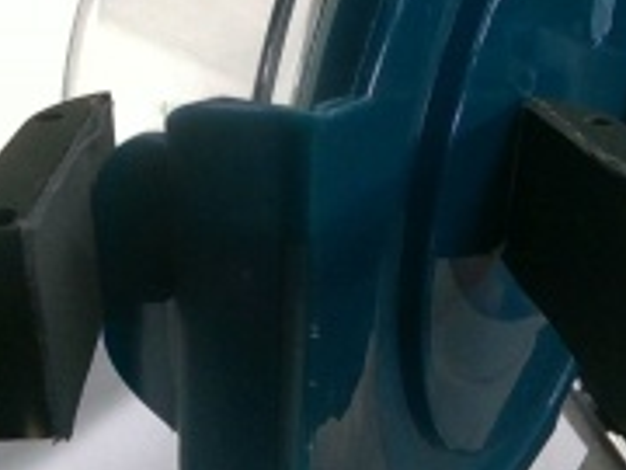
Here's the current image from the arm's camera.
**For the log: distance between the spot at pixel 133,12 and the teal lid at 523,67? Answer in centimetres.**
6.6 cm

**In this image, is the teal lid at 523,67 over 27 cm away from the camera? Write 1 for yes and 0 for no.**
0

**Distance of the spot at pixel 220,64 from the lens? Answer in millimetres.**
100 mm

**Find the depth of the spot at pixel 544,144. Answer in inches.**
4.1 in

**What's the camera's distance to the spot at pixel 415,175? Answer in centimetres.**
9.5 cm

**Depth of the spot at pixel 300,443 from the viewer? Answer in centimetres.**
9.1 cm

